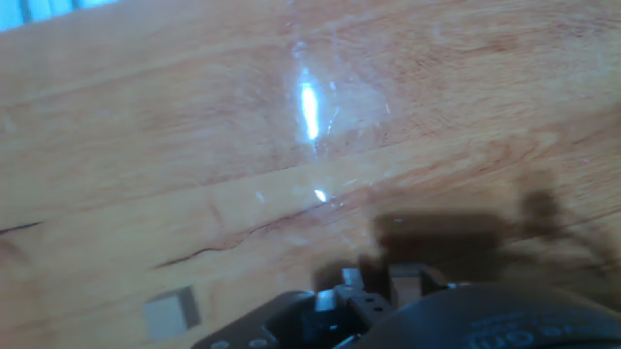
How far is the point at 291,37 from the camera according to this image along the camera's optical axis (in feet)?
1.16

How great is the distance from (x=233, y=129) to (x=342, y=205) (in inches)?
4.28

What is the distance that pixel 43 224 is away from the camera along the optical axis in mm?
374

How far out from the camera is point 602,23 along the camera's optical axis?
1.113 ft

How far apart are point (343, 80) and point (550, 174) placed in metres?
0.18

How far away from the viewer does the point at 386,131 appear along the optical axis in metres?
0.35

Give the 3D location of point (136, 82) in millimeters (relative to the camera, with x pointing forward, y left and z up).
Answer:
(365, 149, 77)

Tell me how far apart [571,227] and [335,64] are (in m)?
0.23

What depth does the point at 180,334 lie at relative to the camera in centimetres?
36.9

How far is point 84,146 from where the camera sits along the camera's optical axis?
36.9cm

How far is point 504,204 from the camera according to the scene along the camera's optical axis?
0.35 m

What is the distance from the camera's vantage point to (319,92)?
0.35m

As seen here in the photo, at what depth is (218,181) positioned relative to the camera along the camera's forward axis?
36.3 cm

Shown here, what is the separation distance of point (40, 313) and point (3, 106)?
0.590 ft

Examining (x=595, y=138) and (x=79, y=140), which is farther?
(x=79, y=140)

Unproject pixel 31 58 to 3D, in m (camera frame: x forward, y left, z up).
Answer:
(0.370, 0.240, 0.099)

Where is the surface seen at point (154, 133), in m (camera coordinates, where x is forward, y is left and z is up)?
(0.365, 0.134, 0.036)

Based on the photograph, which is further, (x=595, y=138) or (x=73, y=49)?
(x=73, y=49)

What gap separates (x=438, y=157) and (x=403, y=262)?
89 millimetres

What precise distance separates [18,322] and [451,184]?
385 mm
